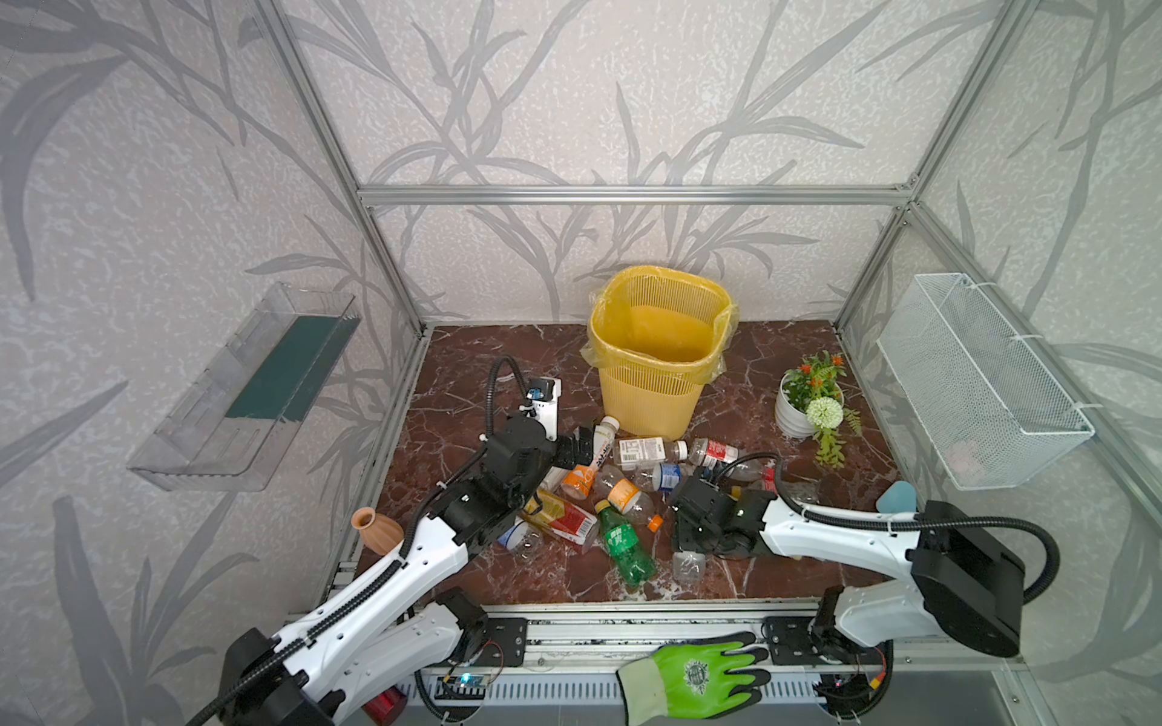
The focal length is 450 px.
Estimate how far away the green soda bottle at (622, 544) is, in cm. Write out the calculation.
True span: about 16.8 cm
Edges: (596, 504), (647, 584)
Span in pixels = sqrt((647 - 596)^2 + (584 - 504)^2) = 95 px
Distance = focal length * true span / span in pixels = 450 * 16.8 / 95 = 79.6 cm
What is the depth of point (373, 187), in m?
0.953
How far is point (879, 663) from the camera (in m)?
0.723
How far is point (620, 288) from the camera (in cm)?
91.9
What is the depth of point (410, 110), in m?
0.846
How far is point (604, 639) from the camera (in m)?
0.761
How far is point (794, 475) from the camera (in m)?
0.947
